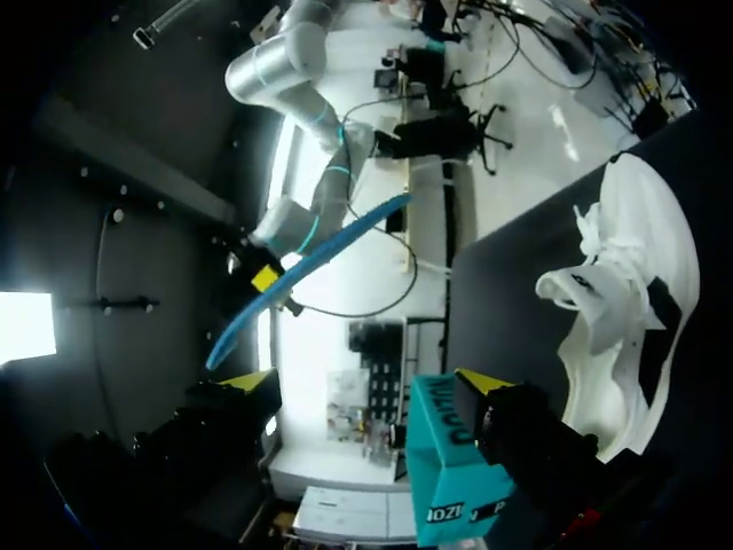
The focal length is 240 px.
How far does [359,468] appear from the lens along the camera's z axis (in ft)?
9.339

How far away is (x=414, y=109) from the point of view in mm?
3033

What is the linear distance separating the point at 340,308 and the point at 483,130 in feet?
8.666

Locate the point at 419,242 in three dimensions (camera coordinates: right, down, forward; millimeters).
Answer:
(709, -529, 3202)

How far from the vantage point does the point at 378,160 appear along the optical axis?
319.5cm

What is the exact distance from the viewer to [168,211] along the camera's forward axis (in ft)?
5.936

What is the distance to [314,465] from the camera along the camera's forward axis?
2.802 meters

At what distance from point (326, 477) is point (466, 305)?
341.4 centimetres

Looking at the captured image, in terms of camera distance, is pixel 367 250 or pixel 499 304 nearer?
pixel 499 304

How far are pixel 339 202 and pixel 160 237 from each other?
8.034ft

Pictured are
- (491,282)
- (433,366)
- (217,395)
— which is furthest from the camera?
(433,366)

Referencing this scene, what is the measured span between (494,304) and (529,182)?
134.9 cm

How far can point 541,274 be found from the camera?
317 mm

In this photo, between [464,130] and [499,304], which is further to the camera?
[464,130]

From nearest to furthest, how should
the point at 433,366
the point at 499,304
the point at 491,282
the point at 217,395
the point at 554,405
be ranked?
the point at 217,395 < the point at 554,405 < the point at 499,304 < the point at 491,282 < the point at 433,366

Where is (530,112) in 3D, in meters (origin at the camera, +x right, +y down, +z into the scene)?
(1.124, -1.159, 1.068)

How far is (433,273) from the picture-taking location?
3.113 m

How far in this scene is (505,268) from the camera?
0.446 meters

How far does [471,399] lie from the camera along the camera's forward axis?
0.269ft

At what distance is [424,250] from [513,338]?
2.895 m

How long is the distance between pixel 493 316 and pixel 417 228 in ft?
9.363

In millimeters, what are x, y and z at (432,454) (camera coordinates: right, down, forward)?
(210, 558, 616)

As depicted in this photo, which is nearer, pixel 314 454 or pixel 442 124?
pixel 442 124
